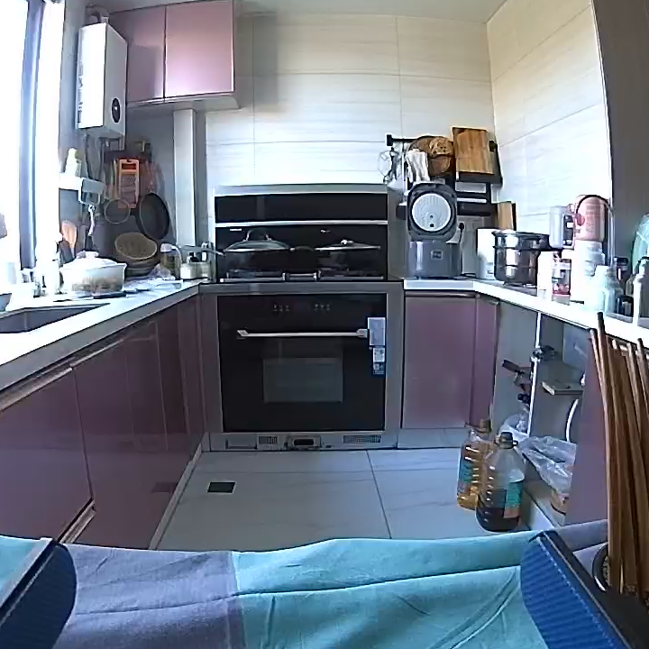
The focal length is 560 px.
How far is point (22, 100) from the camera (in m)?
1.940
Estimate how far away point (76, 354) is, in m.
1.111
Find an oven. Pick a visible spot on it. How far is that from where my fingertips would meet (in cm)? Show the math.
Where the fingertips would meet: pixel (295, 529), depth ~ 13.1 cm
Oven: pixel (306, 363), depth ~ 246.8 cm
Forward = object depth - fingertip depth = 246.8 - 13.1 = 233.7 cm
Right of the fingertips ~ 4.3 cm
Down from the fingertips ~ -12.6 cm
Distance = sqrt(forward**2 + right**2 + down**2) = sqrt(233.7**2 + 4.3**2 + (-12.6)**2) = 234.1 cm
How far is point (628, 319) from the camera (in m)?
1.205
